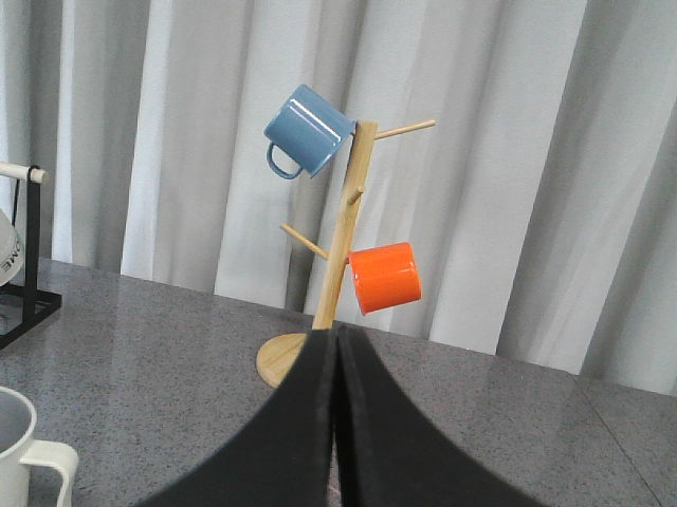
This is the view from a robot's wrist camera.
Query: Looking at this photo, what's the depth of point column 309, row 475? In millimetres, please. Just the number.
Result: 61
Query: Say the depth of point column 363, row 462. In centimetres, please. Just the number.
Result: 6.6
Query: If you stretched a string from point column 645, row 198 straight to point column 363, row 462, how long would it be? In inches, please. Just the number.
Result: 29.0
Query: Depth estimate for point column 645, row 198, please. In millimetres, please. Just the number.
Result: 680
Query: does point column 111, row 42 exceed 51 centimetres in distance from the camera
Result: Yes.
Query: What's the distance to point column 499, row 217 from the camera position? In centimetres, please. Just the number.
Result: 67.2
